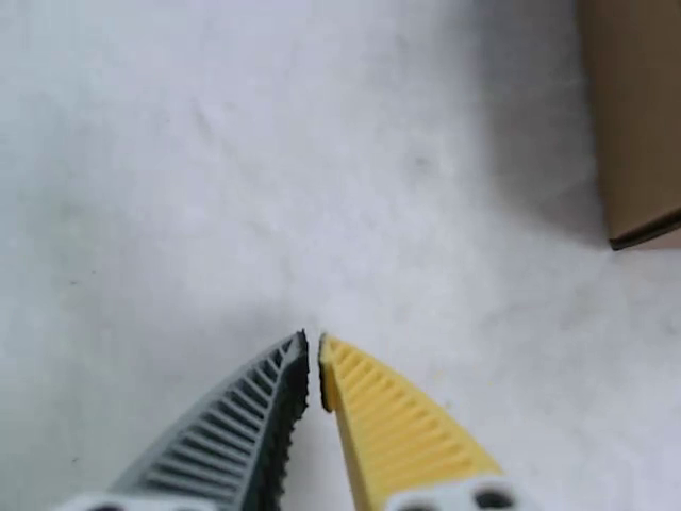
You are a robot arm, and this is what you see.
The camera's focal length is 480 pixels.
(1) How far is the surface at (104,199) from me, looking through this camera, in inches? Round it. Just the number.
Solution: 8
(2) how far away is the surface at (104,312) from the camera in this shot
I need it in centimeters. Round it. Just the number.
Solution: 19
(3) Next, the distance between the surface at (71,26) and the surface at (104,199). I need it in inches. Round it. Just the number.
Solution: 3
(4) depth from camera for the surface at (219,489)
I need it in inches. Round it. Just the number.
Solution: 3
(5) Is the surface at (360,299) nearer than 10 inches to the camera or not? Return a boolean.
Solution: True
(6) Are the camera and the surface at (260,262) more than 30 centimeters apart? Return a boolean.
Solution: False
